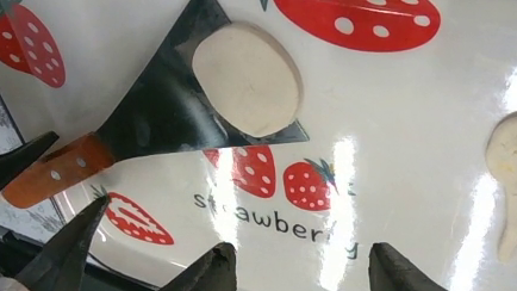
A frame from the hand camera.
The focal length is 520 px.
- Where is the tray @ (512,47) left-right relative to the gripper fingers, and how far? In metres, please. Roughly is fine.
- Roughly 0.07 m to the right for the tray @ (512,47).
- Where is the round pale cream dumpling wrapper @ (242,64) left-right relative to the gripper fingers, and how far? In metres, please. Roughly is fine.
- Roughly 0.03 m to the left for the round pale cream dumpling wrapper @ (242,64).
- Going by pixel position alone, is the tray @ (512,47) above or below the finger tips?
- In the image, the tray @ (512,47) is above the finger tips.
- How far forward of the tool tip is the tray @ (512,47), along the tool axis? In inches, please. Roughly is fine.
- Still 3 in.
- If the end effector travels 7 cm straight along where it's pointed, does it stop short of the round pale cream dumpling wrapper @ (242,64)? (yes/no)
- Yes.
